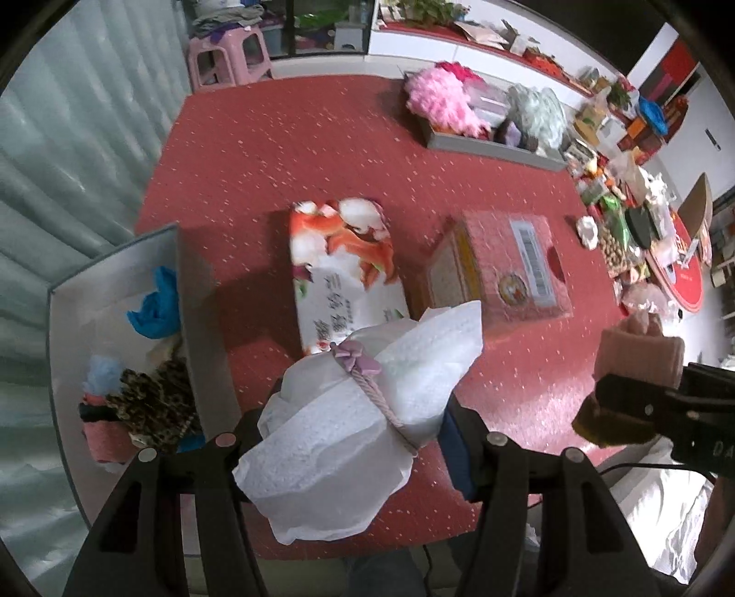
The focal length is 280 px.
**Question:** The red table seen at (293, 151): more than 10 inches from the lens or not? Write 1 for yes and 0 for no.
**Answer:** 1

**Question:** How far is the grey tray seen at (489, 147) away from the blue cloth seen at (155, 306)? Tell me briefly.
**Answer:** The distance is about 19.2 inches.

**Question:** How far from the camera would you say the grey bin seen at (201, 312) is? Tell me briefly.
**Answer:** About 8.9 inches.

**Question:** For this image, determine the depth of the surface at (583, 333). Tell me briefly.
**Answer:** The depth is 12.4 inches.

